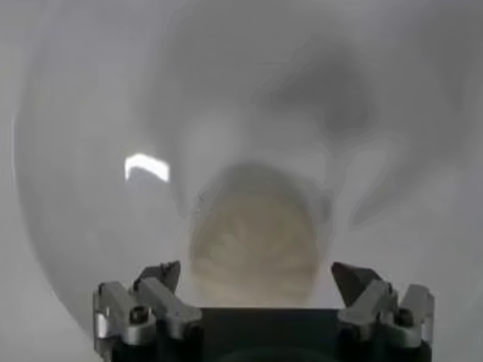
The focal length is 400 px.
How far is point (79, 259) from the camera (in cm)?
25.2
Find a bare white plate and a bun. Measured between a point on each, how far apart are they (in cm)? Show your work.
Bare white plate: at (429, 109), depth ≈ 23.9 cm
Bun: at (256, 243), depth ≈ 25.5 cm
Gap across the image ≈ 13.2 cm
Depth gap = 25.5 - 23.9 = 1.6 cm
Total distance = √(gap across the image² + depth gap²) = √(13.2² + 1.6²) = 13.3 cm
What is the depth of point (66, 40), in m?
0.219
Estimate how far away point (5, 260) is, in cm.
27.4
